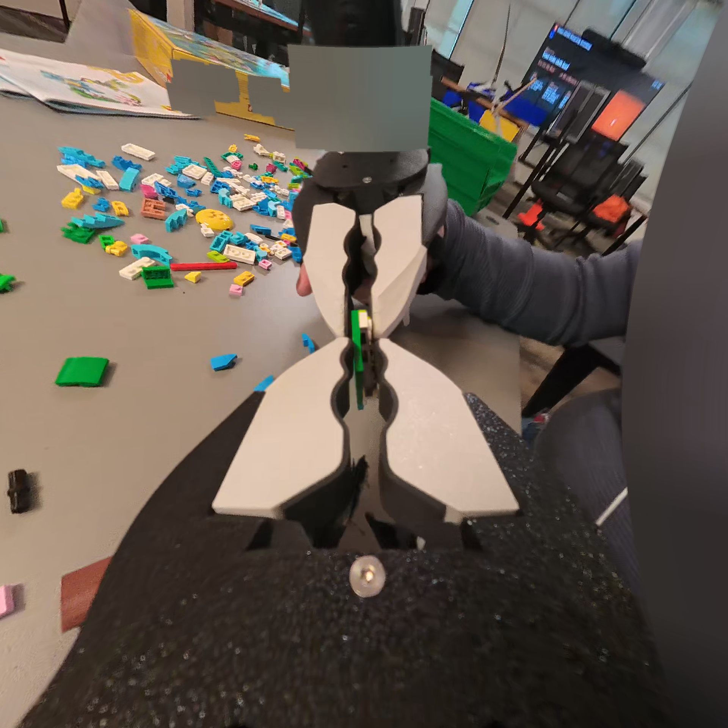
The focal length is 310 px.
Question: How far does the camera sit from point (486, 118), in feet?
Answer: 6.7

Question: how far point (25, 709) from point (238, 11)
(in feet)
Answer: 9.7

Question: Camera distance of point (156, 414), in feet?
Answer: 0.5

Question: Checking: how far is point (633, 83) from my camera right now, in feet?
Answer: 12.6

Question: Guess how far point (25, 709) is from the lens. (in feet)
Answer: 0.3

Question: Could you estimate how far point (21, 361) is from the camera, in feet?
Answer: 0.5

